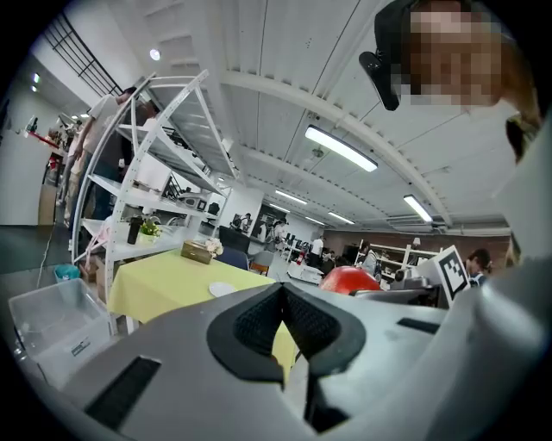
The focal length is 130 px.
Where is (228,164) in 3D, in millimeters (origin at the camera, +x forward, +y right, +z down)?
(1863, -770, -844)

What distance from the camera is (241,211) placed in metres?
5.927

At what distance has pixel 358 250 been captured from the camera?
4.648 meters

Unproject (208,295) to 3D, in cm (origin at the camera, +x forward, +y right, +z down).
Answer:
(49.9, -31.4, 34.7)

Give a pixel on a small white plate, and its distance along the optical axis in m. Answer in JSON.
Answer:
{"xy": [222, 288], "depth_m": 0.596}

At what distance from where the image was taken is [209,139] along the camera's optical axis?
1.261 meters

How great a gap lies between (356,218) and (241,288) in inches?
207.32

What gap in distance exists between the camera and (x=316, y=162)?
2731mm

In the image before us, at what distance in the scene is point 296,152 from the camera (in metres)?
2.680

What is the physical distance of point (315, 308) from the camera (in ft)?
0.228

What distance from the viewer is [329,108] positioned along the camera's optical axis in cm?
127.8

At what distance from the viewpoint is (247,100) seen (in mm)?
1630

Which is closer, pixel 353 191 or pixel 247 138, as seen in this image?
pixel 247 138

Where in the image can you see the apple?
(351, 280)

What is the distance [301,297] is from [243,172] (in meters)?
5.024

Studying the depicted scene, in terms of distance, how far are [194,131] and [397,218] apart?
510.4 centimetres

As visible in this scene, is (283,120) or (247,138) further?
(247,138)

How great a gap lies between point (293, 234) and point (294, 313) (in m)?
5.486
